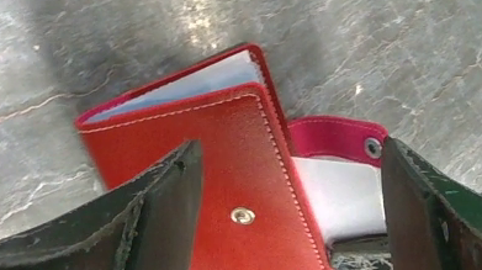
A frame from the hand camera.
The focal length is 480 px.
### Can you see if the red card holder near (258,261) is left of the fingertips? Write 1 for yes and 0 for no.
1

